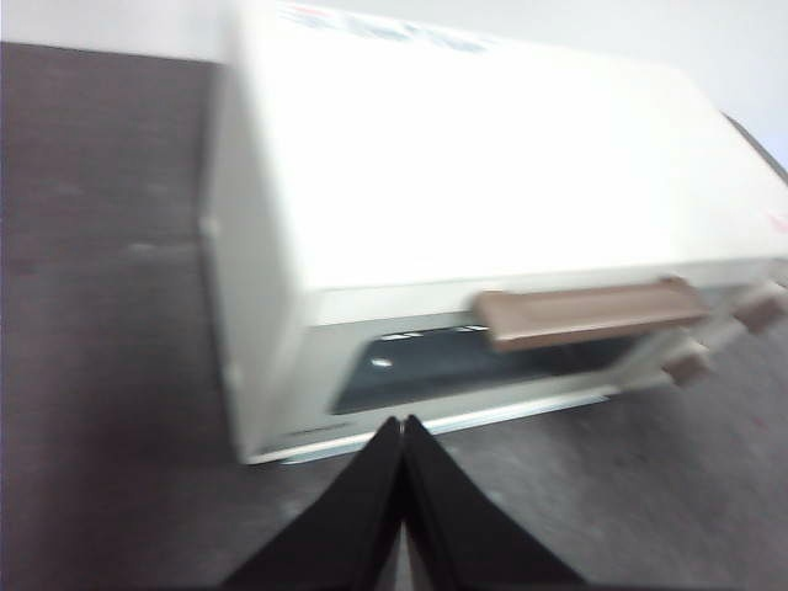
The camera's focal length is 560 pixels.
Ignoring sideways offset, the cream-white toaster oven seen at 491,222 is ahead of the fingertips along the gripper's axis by 15 centimetres.
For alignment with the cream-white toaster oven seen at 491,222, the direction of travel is right.
